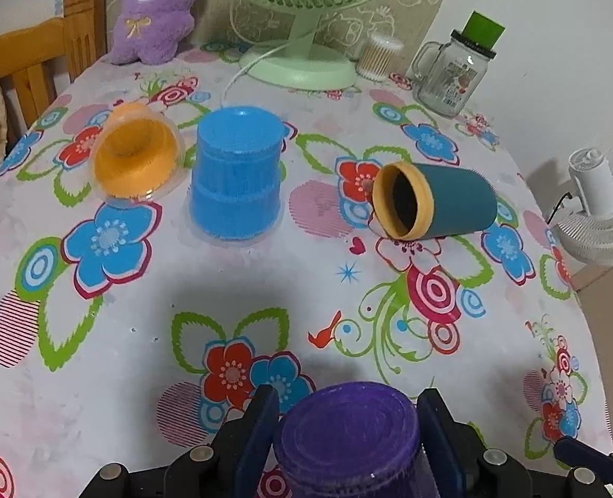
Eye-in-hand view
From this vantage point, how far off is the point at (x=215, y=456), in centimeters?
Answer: 7.1
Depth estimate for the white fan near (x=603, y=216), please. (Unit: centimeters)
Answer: 50.4
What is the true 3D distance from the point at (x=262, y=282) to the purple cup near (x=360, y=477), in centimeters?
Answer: 15.6
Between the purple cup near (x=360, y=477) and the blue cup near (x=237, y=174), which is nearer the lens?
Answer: purple cup
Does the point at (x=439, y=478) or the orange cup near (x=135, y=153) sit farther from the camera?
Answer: orange cup near (x=135, y=153)
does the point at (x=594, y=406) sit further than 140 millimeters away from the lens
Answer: Yep.
